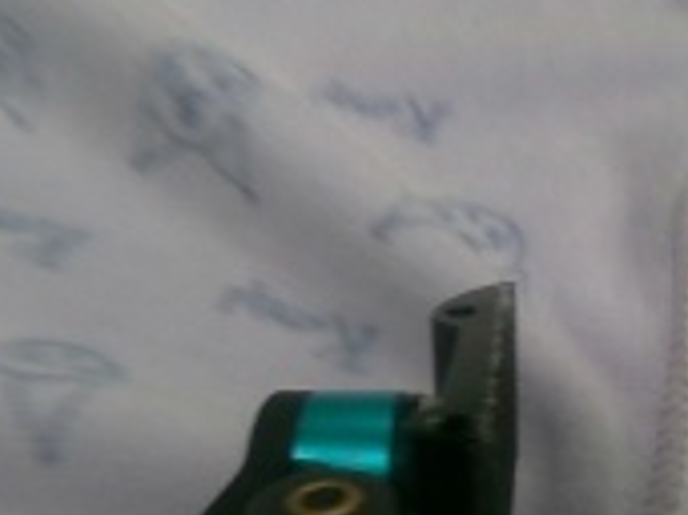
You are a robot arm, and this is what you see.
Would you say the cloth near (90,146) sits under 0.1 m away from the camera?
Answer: No
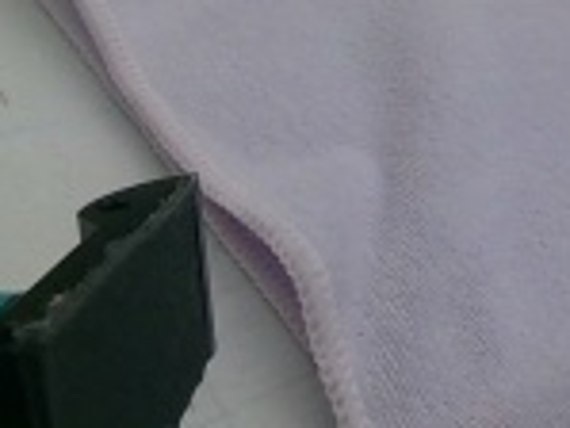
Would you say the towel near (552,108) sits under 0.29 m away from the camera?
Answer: Yes
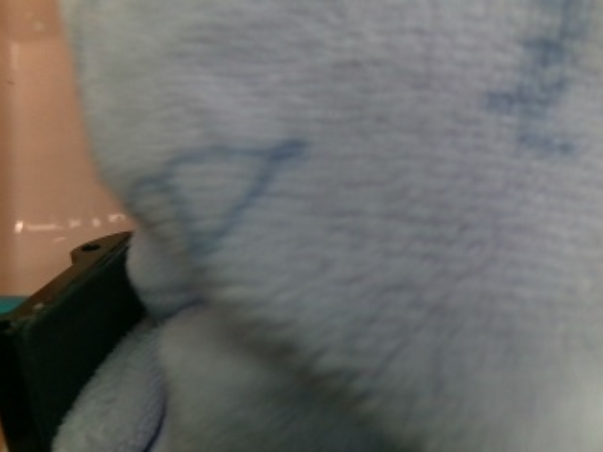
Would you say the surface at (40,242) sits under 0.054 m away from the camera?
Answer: No
